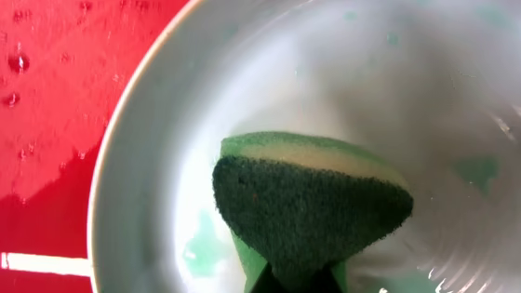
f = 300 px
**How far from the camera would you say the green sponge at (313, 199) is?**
7.8 cm

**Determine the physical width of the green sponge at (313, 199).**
4.4 cm

